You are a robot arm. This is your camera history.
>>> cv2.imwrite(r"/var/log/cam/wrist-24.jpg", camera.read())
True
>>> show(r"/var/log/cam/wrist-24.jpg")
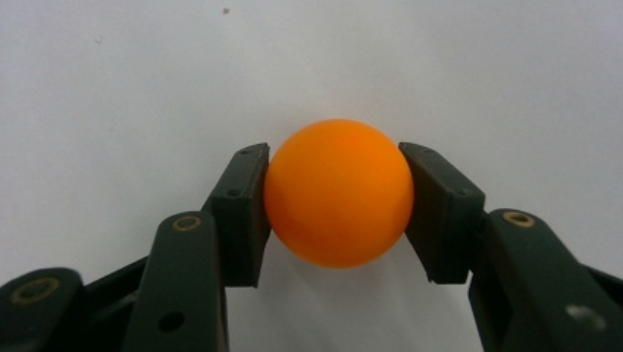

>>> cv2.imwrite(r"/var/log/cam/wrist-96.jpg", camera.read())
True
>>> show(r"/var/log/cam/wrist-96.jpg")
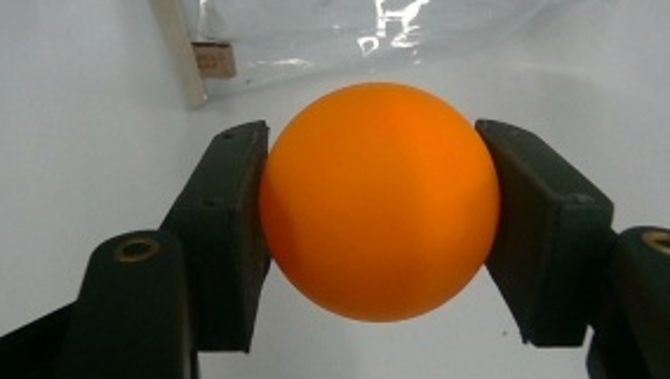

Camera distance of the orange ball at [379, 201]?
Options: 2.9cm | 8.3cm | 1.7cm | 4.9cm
8.3cm
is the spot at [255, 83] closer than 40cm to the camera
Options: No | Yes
Yes
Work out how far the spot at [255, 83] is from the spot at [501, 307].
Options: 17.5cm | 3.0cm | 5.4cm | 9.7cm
17.5cm
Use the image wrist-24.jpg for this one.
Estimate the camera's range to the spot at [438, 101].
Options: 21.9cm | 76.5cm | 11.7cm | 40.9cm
11.7cm
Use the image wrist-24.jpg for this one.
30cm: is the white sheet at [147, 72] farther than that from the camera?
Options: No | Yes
No
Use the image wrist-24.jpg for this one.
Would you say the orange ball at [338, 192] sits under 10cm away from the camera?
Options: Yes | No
Yes
